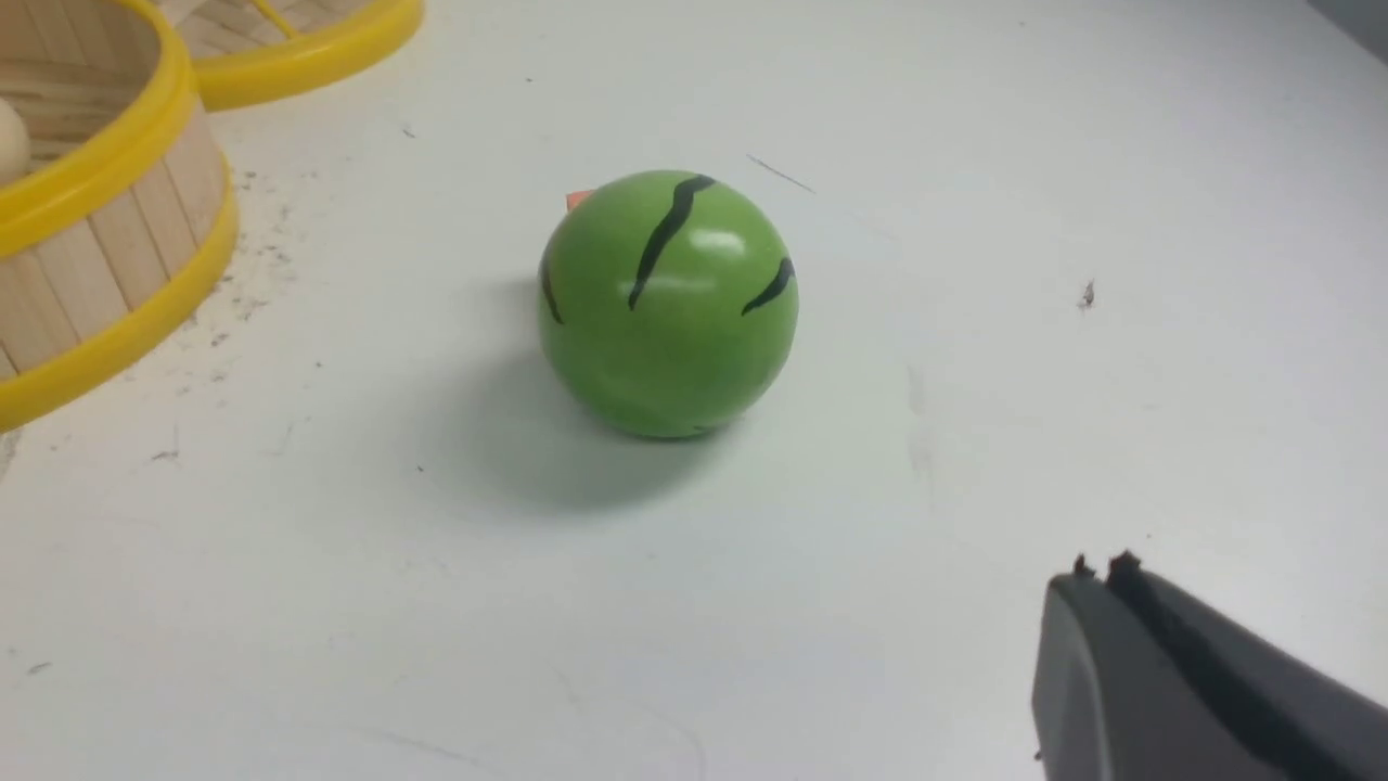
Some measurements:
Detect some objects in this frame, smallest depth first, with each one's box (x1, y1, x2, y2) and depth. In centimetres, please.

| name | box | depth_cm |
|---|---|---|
| green toy watermelon | [538, 170, 798, 438] | 24.0 |
| round wooden steamer basket | [0, 0, 237, 433] | 29.1 |
| white round object | [0, 99, 30, 187] | 32.9 |

